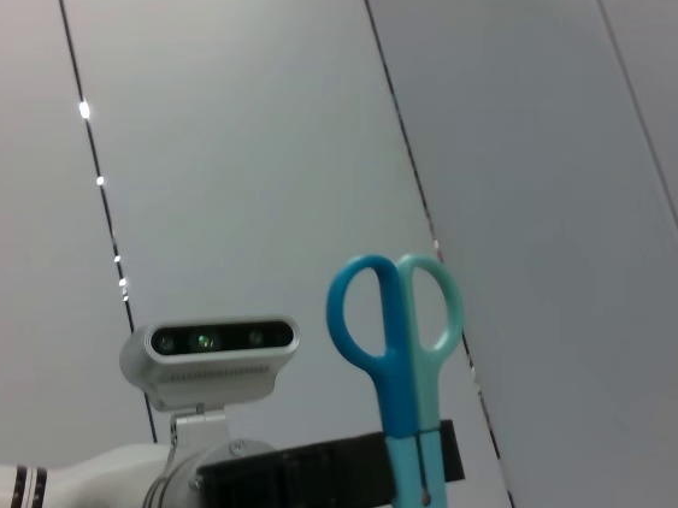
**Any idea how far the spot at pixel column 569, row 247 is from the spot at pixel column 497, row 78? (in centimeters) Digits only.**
19.3

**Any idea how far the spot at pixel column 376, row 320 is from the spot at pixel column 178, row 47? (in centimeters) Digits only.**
42.2

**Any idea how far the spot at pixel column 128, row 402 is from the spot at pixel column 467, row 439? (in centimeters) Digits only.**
41.4

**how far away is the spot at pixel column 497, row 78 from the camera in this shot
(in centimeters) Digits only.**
76.8

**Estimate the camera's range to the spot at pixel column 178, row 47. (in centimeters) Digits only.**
91.1

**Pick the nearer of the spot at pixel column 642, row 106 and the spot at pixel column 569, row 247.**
spot at pixel column 642, row 106

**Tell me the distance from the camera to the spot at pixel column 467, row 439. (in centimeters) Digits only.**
91.8

